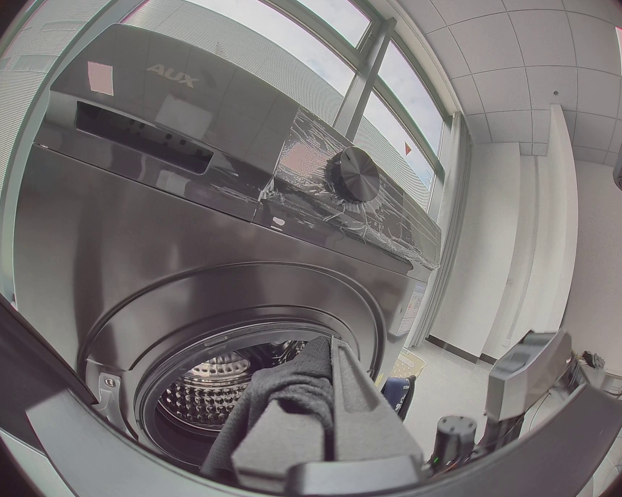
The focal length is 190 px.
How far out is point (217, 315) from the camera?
155 millimetres

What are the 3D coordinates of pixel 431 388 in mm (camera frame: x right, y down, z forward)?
(861, 1042, 1023)

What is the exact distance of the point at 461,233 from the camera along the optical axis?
75.55 inches

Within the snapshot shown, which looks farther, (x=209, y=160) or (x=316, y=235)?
(x=316, y=235)

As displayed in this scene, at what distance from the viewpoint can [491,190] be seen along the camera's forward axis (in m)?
1.687

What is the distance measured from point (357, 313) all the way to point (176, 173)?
0.255m

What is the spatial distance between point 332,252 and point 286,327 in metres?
0.093

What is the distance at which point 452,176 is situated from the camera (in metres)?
1.586

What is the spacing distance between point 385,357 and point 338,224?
296mm

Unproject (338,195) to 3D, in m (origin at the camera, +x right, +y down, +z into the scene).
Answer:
(0.026, -0.051, 0.175)

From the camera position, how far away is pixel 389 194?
0.746 ft

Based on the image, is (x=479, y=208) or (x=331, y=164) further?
(x=479, y=208)

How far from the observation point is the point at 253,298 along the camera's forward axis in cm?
16.9

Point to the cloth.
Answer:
[287, 391]

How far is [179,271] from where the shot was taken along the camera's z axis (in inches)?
4.97

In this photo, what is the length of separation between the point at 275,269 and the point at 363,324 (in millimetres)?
172

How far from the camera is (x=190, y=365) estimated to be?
14.2 centimetres
